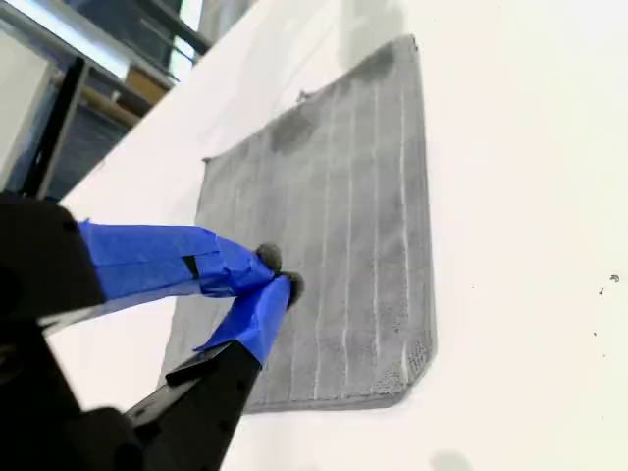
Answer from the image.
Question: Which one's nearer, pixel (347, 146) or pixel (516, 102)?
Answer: Pixel (516, 102).

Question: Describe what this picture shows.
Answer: A gripper with taped fingers is over a grey striped cloth lying on a white surface, with some blurry objects in the background at the top left.

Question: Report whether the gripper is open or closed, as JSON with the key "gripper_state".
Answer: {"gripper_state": "closed"}

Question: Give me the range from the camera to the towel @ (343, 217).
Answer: 13 inches.

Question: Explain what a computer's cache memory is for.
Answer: Cache memory keeps frequently used data close to the processor so that it can be accessed faster.

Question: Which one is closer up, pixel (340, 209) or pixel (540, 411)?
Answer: Pixel (540, 411).

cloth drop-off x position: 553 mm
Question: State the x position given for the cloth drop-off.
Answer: The cloth drop-off x position is 553 mm.

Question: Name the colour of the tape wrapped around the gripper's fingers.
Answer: The tape on the gripper's fingers is blue.

